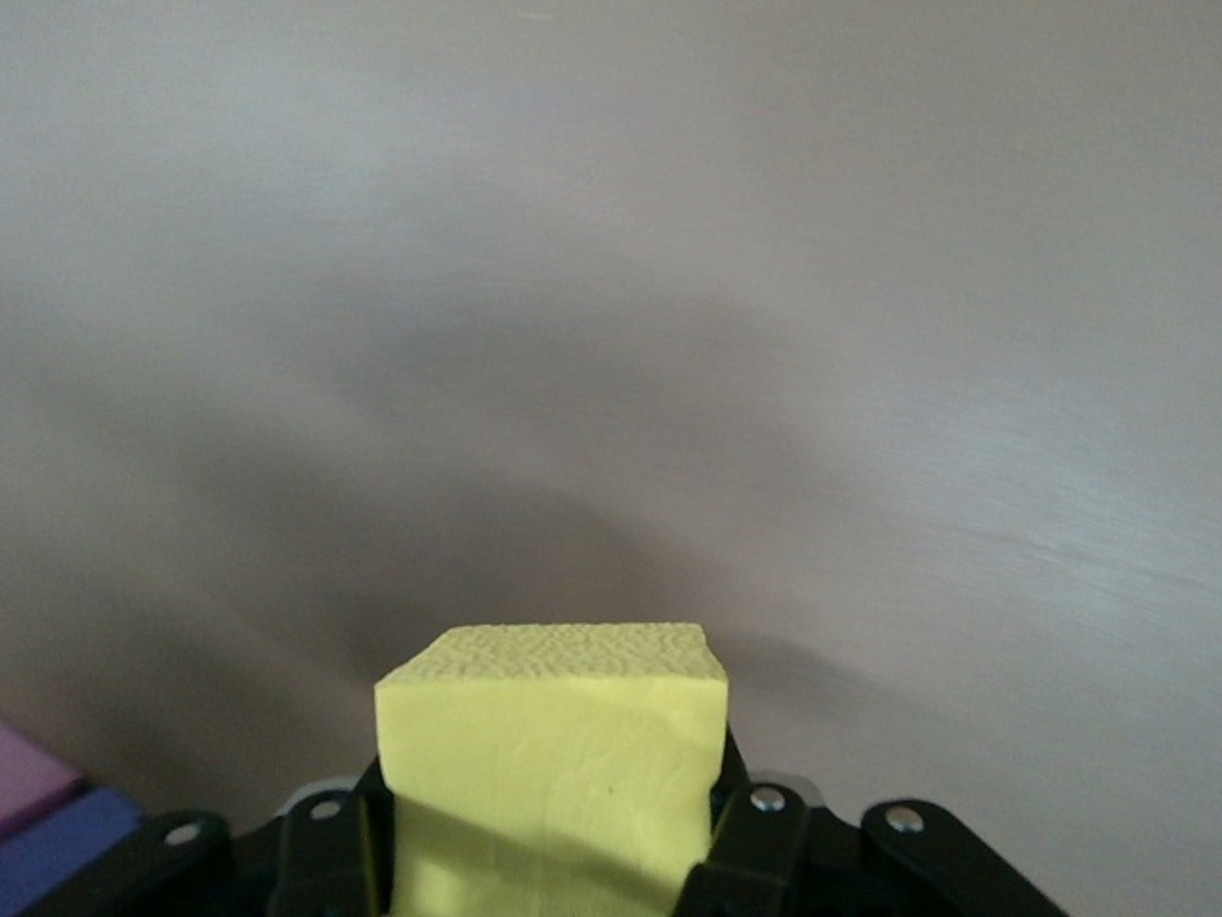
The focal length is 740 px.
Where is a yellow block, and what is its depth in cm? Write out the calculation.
Position in the image: (548, 753)
Edges: (382, 769), (718, 769)
Apparent size = 718 − 382 = 336 px
Real size ≈ 5.7 cm
Depth = focal length × real size ÷ apparent size = 740 × 5.7 ÷ 336 = 12.6 cm
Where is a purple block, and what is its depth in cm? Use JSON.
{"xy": [35, 782], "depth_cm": 25.5}
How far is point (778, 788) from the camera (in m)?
0.117
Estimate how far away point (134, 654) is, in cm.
25.0
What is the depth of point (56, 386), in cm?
25.0
